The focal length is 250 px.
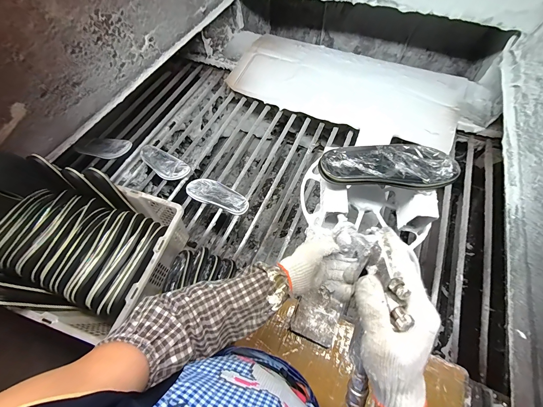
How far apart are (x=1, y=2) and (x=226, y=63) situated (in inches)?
32.03

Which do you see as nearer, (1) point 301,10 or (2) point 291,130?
(2) point 291,130

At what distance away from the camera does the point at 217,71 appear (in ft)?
4.326

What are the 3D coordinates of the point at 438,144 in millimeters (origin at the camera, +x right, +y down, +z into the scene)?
(617, -218, 933)

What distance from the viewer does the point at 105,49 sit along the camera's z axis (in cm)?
82.7

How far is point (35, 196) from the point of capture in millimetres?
704

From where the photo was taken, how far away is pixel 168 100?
123.7cm

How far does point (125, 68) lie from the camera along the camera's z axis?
0.906 m

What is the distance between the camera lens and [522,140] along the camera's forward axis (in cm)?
74.6

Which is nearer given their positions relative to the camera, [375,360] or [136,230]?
[375,360]

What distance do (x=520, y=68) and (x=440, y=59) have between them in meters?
0.682

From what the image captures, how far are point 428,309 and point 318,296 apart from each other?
46.9 cm

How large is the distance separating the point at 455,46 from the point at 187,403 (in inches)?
74.69

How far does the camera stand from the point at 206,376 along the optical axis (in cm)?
33.9

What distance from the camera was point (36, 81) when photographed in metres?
0.695

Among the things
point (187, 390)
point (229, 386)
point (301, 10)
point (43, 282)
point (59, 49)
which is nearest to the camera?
point (187, 390)

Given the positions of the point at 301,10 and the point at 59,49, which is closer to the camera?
the point at 59,49

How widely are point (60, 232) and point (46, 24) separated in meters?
0.559

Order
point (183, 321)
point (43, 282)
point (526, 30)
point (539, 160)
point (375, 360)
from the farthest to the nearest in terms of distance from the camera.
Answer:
1. point (526, 30)
2. point (539, 160)
3. point (43, 282)
4. point (183, 321)
5. point (375, 360)

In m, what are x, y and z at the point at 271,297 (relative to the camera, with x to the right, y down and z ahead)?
(0.000, 0.160, 0.431)

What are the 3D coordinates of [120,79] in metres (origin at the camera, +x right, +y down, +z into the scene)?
(-0.538, -0.445, 0.906)

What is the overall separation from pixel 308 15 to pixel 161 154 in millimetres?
1323

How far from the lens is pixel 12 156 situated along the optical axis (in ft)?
2.248
